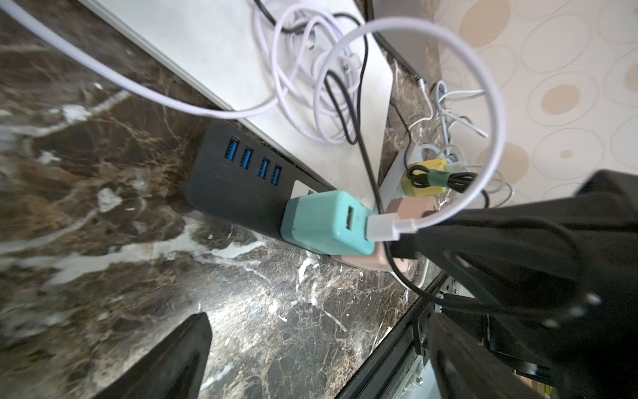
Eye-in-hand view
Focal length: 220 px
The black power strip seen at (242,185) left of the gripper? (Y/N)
Y.

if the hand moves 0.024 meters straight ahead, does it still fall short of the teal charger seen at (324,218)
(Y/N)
Y.

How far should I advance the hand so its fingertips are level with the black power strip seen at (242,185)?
Around 2.2 inches to go.

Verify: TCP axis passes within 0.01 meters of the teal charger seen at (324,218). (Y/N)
N.

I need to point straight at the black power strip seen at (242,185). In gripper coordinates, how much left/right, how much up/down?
The gripper should go 1.7 inches to the left and 1.5 inches up.

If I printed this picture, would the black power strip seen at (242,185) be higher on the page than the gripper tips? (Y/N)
Y.

